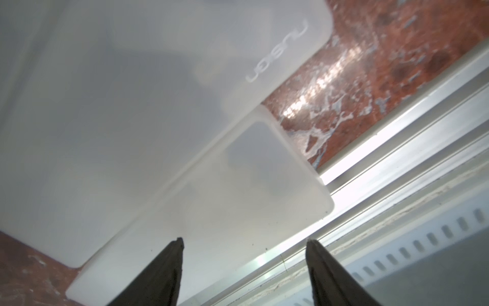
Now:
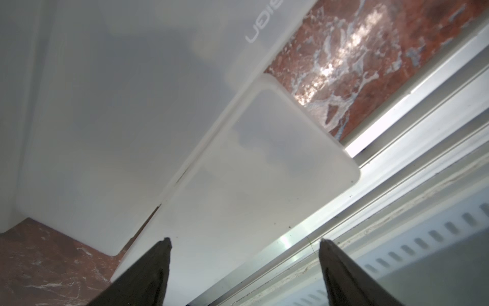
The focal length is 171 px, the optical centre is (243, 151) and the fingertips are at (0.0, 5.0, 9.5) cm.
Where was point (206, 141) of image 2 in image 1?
[195, 161]
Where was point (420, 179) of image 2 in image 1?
[381, 208]
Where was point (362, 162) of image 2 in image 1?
[334, 189]
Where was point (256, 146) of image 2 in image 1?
[243, 171]
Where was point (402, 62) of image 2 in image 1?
[372, 108]
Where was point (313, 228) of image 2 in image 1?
[286, 247]
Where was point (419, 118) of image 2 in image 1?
[383, 156]
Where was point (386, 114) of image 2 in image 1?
[357, 149]
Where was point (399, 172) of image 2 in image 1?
[365, 200]
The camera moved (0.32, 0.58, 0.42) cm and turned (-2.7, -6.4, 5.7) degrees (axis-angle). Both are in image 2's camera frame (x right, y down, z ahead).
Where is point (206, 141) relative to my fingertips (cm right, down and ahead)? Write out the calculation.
Same point in image 1: (195, 161)
Lens distortion: small, but non-square pixels can throw off triangulation
Depth ≈ 7.9 cm
Right of the camera = (x - centre x) * depth / focal length = (206 - 243) * 7.9 / 171 = -1.7 cm
Down from the camera = (y - centre y) * depth / focal length = (141 - 151) * 7.9 / 171 = -0.5 cm
From the fingertips = (right, down, depth) - fingertips = (-1.7, -0.5, 7.9) - (0.0, 5.0, 9.5) = (-1.7, -5.5, -1.6) cm
If I closed now, would that point be between the fingertips? no
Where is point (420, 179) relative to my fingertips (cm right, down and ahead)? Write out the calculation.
Same point in image 1: (381, 208)
Lens distortion: small, but non-square pixels can throw off triangulation
Depth ≈ 11.3 cm
Right of the camera ≈ 11.7 cm
Down from the camera ≈ 1.7 cm
From the fingertips = (right, down, depth) - fingertips = (11.7, 1.7, 11.3) - (0.0, 5.0, 9.5) = (11.7, -3.3, 1.8) cm
If I closed now, would that point be between the fingertips? no
